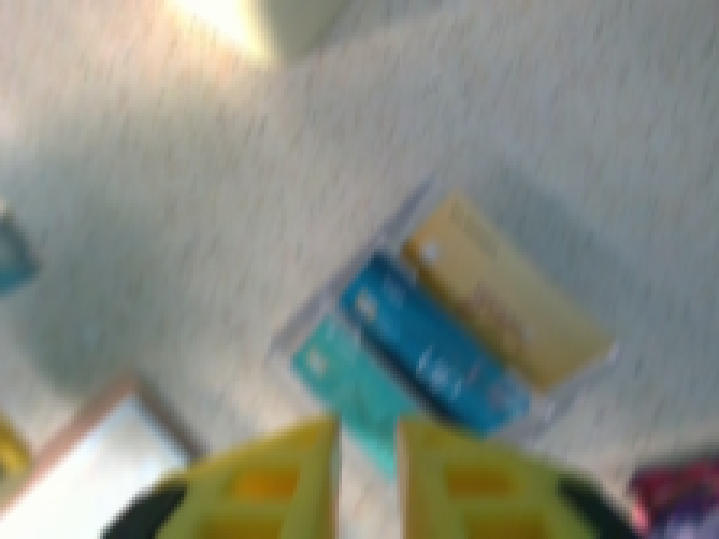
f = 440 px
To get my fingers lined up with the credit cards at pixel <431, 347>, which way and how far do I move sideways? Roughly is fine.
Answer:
Maybe 3 cm right.
